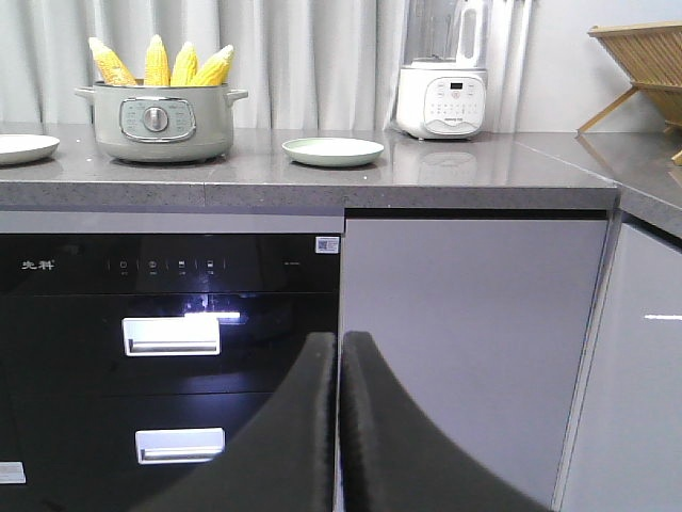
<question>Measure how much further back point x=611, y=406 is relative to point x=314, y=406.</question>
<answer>830 mm</answer>
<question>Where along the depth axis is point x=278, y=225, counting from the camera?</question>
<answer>873 mm</answer>
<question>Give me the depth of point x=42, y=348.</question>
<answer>920 mm</answer>
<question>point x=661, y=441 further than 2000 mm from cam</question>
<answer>No</answer>
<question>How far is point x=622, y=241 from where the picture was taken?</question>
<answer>878 mm</answer>
